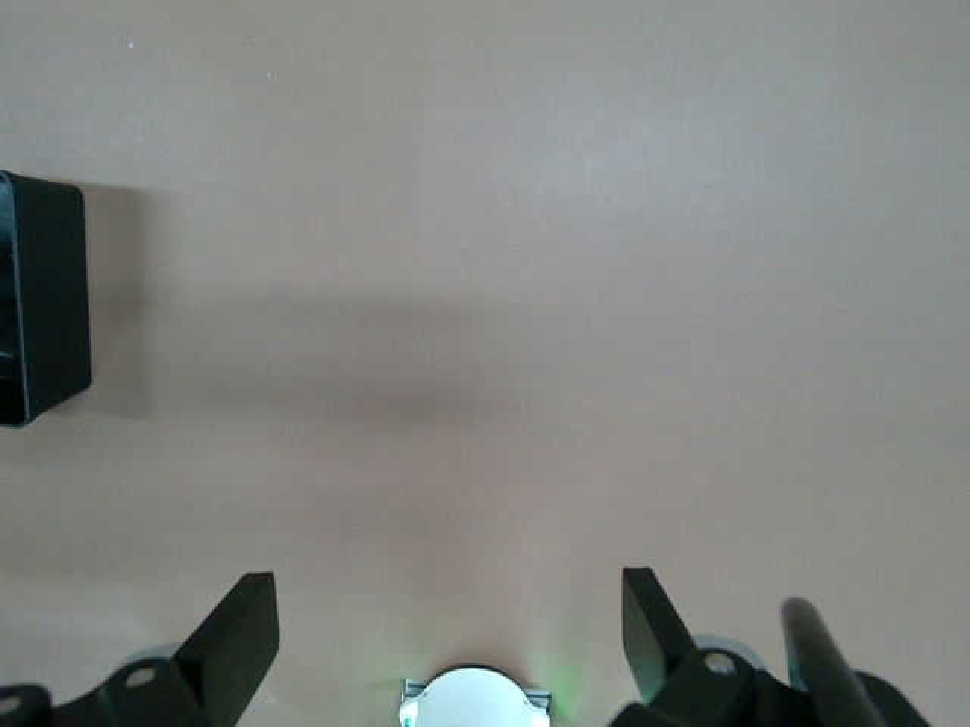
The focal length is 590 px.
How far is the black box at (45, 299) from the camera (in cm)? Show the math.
Actual span ≈ 22.1 cm
Endpoints: (45, 182), (45, 411)
Span in the image = 411 - 182 = 229 px
Distance = focal length · actual span / span in the image = 590 · 22.1 / 229 = 56.9 cm
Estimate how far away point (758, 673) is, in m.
0.10
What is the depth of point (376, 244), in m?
0.60
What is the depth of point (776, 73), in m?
0.55
